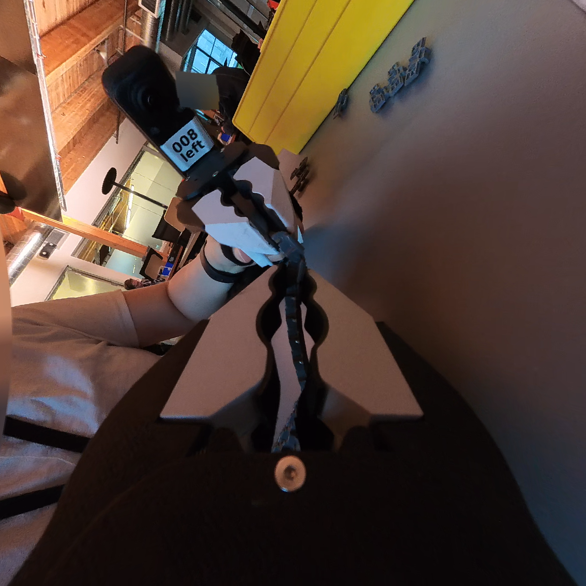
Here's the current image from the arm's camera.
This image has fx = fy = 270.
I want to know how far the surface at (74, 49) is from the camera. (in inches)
145.4 in.
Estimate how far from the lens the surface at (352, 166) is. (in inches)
9.3 in.
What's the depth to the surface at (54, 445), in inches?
11.1 in.
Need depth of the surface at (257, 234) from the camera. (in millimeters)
149 mm.
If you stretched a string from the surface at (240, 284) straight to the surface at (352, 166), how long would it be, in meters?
0.201 m.
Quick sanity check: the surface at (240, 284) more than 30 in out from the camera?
No.
